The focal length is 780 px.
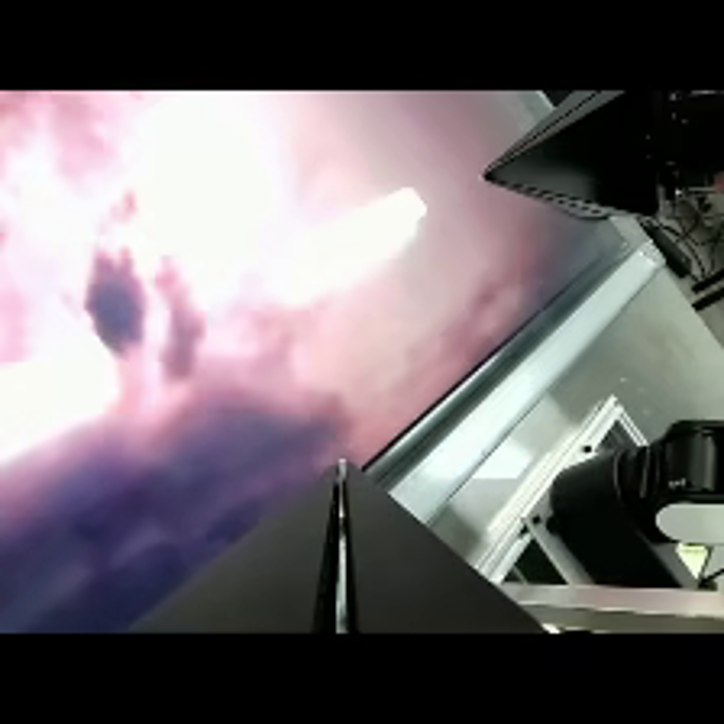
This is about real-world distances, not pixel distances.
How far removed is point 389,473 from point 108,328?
0.843 ft

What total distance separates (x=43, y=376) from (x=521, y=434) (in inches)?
18.04

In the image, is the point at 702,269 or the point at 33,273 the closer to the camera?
the point at 33,273

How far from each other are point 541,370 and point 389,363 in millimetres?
209

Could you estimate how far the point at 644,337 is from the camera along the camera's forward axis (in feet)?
3.243

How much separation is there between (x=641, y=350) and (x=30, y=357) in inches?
29.49

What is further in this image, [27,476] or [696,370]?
[696,370]

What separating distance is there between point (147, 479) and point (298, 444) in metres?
0.132

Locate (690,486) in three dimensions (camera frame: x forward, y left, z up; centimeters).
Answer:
(59.1, -26.8, -8.5)

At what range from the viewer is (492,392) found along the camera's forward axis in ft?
2.480

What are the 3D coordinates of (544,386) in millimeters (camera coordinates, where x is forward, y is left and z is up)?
(811, -216, -12)

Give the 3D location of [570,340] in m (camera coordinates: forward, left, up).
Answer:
(0.876, -0.263, 0.038)

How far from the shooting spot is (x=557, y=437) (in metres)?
0.792

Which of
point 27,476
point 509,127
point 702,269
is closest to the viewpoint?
point 27,476

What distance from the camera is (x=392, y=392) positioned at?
0.686m

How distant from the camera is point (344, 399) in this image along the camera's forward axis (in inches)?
25.47

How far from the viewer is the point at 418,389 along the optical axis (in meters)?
0.707

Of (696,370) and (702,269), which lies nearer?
(696,370)

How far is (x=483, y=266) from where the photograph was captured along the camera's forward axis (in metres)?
0.840

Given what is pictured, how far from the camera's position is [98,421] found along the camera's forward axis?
1.649 feet

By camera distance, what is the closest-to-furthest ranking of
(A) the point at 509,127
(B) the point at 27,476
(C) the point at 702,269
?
(B) the point at 27,476
(A) the point at 509,127
(C) the point at 702,269

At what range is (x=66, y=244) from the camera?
0.531 m

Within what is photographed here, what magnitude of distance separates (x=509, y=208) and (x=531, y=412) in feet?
0.890
